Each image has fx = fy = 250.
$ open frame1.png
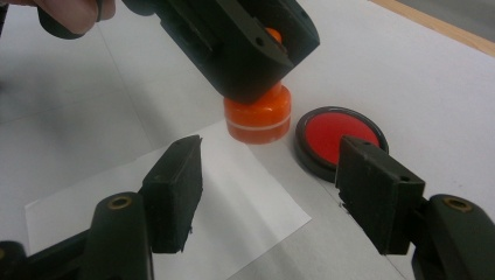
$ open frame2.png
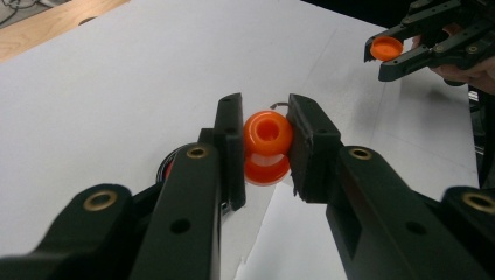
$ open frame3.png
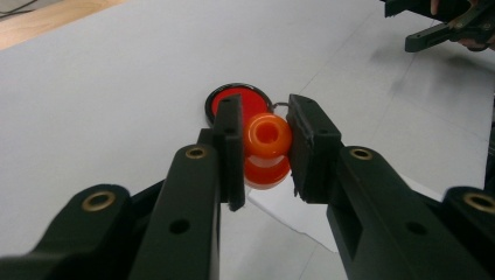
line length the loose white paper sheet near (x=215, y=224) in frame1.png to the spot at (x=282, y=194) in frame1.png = 0.048 metres
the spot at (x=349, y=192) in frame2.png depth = 0.067 metres
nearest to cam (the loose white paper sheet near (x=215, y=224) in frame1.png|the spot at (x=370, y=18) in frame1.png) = the loose white paper sheet near (x=215, y=224) in frame1.png
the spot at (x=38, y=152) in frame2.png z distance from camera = 0.212 metres
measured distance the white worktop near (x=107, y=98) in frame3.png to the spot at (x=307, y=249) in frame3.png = 0.235 metres
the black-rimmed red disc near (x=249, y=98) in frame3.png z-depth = 0.261 metres
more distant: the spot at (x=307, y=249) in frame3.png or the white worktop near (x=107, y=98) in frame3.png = the white worktop near (x=107, y=98) in frame3.png
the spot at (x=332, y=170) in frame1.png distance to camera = 0.172 metres
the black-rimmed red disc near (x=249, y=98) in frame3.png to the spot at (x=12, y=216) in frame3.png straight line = 0.212 metres
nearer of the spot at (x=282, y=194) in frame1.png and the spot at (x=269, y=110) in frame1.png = the spot at (x=269, y=110) in frame1.png
